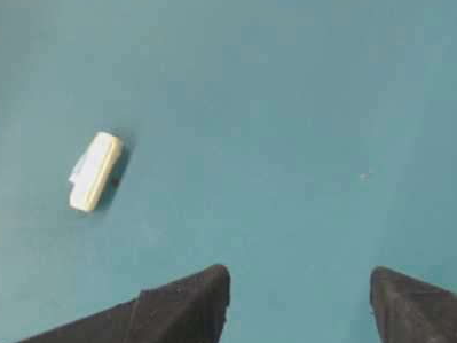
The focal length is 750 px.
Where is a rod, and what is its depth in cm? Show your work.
Position in the image: (95, 171)
Opposite edges: (80, 211), (115, 133)
Size in the image = √((115 − 80)² + (211 − 133)²) = 85 px
Real size ≈ 2.5 cm
Depth = focal length × real size / size in the image = 750 × 2.5 / 85 = 22.1 cm
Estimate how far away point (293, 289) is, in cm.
23.6
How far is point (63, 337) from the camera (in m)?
0.10
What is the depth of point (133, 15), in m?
0.23
